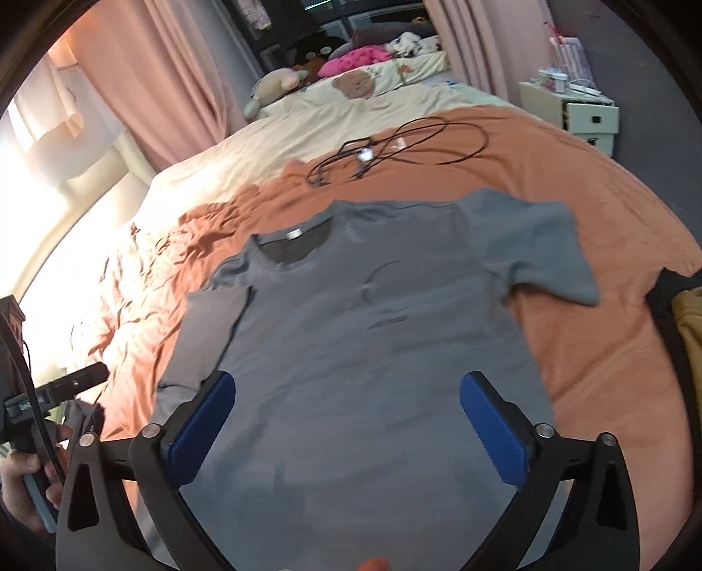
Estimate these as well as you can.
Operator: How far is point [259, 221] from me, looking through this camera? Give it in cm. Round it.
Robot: Approx. 55 cm
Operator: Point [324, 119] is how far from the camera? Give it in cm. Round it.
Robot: Approx. 84 cm
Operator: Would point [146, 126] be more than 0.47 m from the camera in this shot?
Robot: Yes
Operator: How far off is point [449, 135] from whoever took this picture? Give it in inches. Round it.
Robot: Approx. 21 in
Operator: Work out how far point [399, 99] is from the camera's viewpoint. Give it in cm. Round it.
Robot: Approx. 85 cm
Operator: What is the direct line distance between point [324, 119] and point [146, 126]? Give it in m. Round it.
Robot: Approx. 0.98 m
